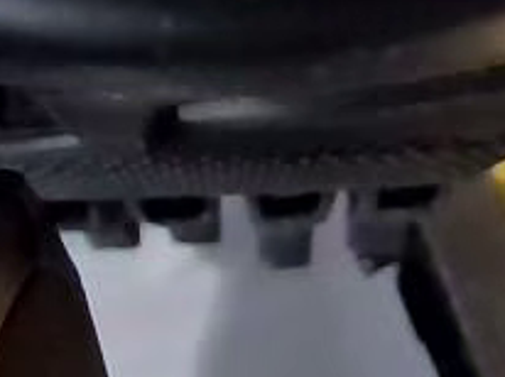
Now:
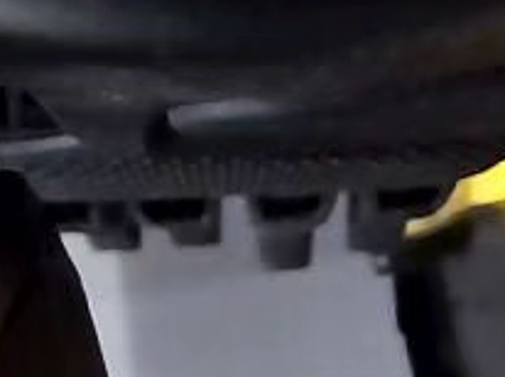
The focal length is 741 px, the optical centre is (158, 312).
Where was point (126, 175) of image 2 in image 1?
on the gripper
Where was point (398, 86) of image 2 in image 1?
on the gripper
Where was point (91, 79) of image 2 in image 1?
on the gripper
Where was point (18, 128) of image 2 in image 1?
on the gripper
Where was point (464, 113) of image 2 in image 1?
on the gripper
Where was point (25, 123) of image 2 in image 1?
on the gripper
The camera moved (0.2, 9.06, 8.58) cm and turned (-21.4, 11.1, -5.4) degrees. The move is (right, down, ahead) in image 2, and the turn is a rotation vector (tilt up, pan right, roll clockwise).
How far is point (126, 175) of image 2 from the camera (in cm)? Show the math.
In image 1: it moves with the camera, so can't triangulate
Depth ≈ 8.3 cm
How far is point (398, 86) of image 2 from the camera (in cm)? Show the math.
In image 1: it moves with the camera, so can't triangulate
Depth ≈ 6.4 cm
